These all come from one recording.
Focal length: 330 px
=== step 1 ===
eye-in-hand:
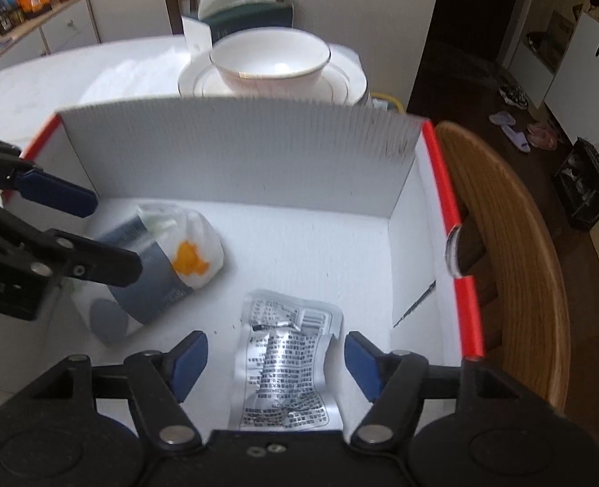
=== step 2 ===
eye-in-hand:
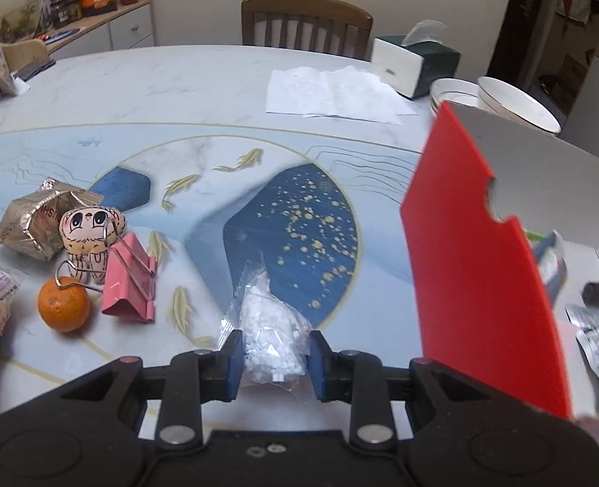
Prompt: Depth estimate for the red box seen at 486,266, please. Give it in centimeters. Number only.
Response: 14.5

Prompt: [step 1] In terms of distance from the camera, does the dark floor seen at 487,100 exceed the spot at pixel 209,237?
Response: yep

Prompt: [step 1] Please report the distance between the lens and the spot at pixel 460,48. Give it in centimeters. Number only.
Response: 223.7

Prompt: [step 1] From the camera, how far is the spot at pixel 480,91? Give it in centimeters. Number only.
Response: 193.5

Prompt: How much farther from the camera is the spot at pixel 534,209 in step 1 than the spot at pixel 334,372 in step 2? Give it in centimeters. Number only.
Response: 17.3

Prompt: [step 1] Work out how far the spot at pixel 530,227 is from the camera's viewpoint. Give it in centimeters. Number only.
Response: 26.6

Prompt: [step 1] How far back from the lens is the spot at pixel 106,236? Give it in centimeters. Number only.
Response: 19.6

